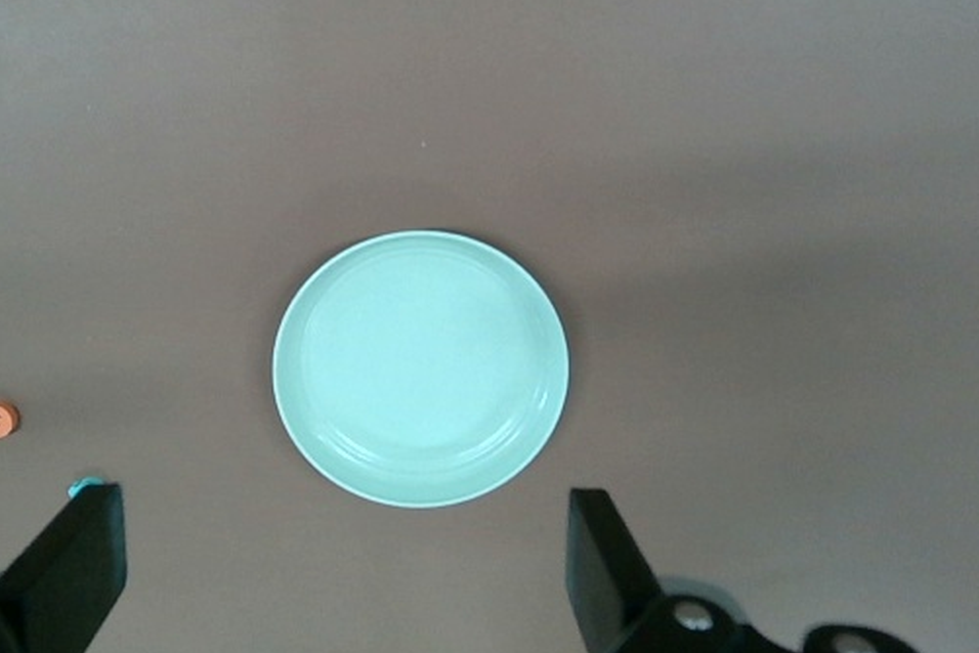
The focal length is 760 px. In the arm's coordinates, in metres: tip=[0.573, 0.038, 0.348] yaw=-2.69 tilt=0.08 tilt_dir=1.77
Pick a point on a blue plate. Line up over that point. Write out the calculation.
Blue plate: pixel (423, 348)
Where the gripper would land: (392, 218)
Gap right in the image ≈ 0.019 m
Gap up in the image ≈ -0.093 m
Image right, in the arm's axes = (cos(yaw), sin(yaw)) = (cos(-2.69), sin(-2.69)) = (-0.900, -0.436)
Image up, in the arm's axes = (-sin(yaw), cos(yaw)) = (0.436, -0.900)
Move = gap right × image right + gap up × image up = 0.019 × (-0.900, -0.436) + (-0.093) × (0.436, -0.900) = (-0.058, 0.075) m
New position = tip + move = (0.573, 0.038) + (-0.058, 0.075) = (0.515, 0.113) m
Length of the move = √((-0.058)² + 0.075²) = 0.095 m
Lined up before moving (within 0.02 m)? 0.095 ≥ 0.02, so no
